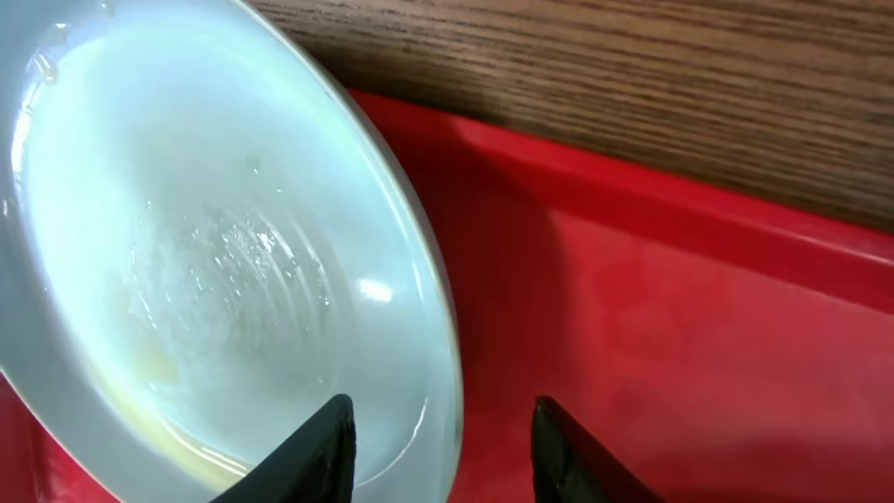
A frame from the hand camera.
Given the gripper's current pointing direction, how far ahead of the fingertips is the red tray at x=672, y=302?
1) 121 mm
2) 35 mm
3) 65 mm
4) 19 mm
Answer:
4)
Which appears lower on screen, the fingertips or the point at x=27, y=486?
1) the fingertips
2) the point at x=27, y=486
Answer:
2)
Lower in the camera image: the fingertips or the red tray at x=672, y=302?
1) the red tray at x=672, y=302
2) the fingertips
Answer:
2)
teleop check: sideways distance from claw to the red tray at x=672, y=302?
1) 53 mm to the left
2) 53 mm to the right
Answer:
2)
